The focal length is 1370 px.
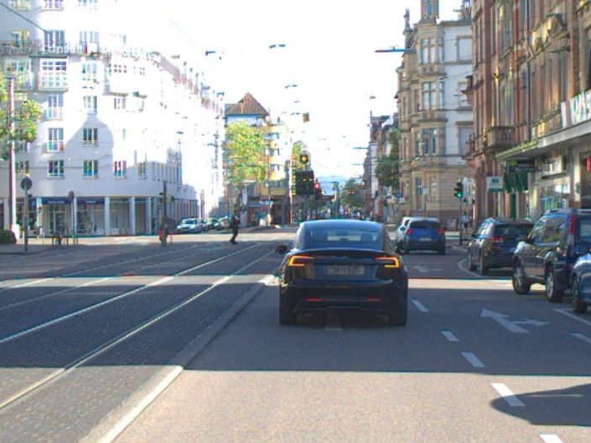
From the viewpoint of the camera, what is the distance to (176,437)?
397 inches

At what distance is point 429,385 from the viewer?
13.0m

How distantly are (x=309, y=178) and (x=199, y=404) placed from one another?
5254 cm

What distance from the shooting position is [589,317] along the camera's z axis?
21151mm

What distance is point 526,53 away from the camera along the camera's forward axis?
59.9 m

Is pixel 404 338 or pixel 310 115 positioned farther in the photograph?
pixel 310 115

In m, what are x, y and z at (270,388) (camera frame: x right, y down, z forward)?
(-0.23, 1.48, 12.78)

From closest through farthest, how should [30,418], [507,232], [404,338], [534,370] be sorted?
[30,418] < [534,370] < [404,338] < [507,232]

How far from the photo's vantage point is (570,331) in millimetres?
18787

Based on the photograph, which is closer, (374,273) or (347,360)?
(347,360)

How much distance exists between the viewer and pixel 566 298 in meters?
25.6

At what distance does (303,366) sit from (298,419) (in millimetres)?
3488

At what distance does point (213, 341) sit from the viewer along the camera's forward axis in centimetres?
1672

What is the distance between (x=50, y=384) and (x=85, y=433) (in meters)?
3.18

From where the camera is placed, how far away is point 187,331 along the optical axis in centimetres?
1781

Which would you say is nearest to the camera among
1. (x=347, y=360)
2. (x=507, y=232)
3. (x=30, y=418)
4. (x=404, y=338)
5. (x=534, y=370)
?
(x=30, y=418)

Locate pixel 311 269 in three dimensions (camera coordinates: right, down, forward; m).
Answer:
(0.22, 0.61, 18.39)

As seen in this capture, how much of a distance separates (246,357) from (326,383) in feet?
7.66

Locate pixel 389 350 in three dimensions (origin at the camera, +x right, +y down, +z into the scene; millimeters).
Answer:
(1114, 1450, 16070)

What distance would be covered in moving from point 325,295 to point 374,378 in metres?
4.93

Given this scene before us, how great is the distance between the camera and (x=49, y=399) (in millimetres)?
11899

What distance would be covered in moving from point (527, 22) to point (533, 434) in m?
50.0
